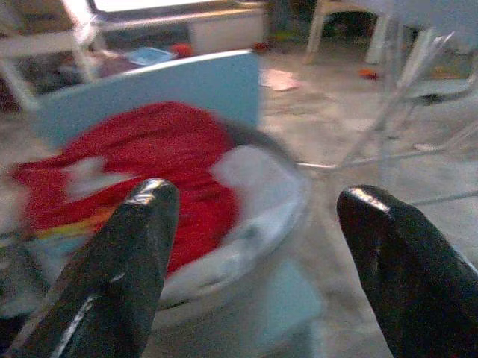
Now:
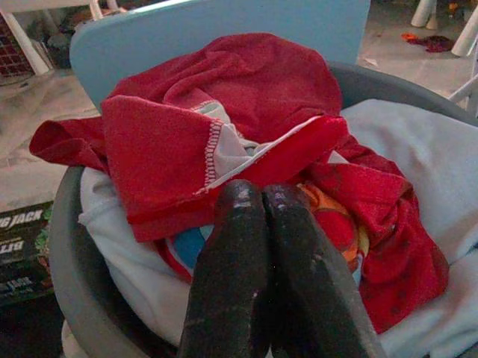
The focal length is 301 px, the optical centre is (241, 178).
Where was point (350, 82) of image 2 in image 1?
[234, 132]
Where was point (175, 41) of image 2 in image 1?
[110, 104]
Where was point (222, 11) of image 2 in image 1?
[146, 82]
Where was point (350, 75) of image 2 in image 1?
[234, 127]
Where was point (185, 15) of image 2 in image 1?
[118, 86]
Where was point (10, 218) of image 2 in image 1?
out of view
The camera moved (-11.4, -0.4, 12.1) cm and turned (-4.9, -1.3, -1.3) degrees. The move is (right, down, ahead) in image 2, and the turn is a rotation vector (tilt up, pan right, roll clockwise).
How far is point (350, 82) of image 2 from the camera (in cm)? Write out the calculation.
Match in image 1: (234, 132)
Lens distortion: small
With the camera's turn undone = (234, 132) rotated by (4.9, 1.3, 1.3) degrees = (242, 105)
Disparity in x = 242 − 350 = -108 px
Pixels from centre = 242 − 241 = 1 px
Depth = (focal length × move right − pixels from centre × move ahead) ÷ disparity = (301 × (-11.4) − 1 × 12.1) ÷ (-108) = (-3431.4 − 12.1) ÷ (-108) = -3443.5 ÷ (-108) = 31.9 cm
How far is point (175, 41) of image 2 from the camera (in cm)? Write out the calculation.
Match in image 1: (110, 104)
Lens distortion: small
With the camera's turn undone = (110, 104) rotated by (4.9, 1.3, 1.3) degrees = (117, 74)
Disparity in x = 117 − 175 = -58 px
Pixels from centre = 117 − 241 = -124 px
Depth = (focal length × move right − pixels from centre × move ahead) ÷ disparity = (301 × (-11.4) − (-124) × 12.1) ÷ (-58) = (-3431.4 − (-1500.4)) ÷ (-58) = -1931 ÷ (-58) = 33.3 cm
